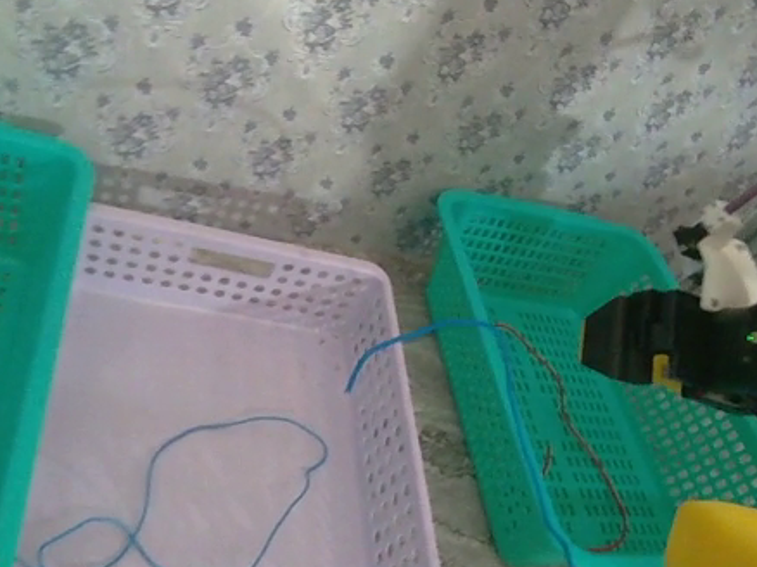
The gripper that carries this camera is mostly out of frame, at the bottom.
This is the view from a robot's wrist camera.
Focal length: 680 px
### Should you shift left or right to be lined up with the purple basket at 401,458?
right

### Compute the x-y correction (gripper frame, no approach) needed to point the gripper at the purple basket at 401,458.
right: 2.1 inches, then down: 9.3 inches

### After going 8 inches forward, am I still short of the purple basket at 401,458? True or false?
true

